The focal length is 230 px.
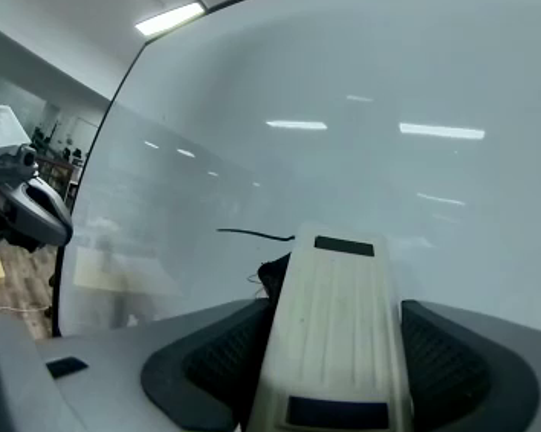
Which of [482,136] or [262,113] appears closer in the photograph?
[482,136]

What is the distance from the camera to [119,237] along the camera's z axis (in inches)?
14.10

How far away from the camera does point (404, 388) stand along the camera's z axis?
0.064 meters

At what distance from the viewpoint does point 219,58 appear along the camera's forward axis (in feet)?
1.009

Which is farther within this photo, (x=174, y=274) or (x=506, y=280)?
(x=174, y=274)

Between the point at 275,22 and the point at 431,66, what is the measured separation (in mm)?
230

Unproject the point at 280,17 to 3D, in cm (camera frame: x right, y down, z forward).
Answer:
(-0.1, -27.2, 25.6)

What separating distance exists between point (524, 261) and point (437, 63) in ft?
0.548

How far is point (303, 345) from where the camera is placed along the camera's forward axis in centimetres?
7.7

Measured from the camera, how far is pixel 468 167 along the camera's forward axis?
0.369 feet

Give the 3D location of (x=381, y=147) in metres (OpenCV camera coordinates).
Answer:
(0.080, -0.051, 0.150)

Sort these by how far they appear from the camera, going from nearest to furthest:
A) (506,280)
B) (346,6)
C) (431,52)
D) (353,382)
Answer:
(353,382), (506,280), (431,52), (346,6)

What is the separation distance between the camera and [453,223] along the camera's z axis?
0.115 meters

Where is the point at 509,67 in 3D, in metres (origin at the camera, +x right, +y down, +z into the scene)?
(0.179, -0.115, 0.094)

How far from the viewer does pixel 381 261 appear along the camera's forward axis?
9.5 centimetres

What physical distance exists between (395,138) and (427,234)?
0.075m

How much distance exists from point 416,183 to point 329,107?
4.02 inches

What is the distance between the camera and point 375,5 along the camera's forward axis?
17.5cm

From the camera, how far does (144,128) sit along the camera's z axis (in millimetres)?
391

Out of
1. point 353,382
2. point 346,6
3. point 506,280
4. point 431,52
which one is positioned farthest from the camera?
point 346,6

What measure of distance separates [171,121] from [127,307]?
27.4 cm
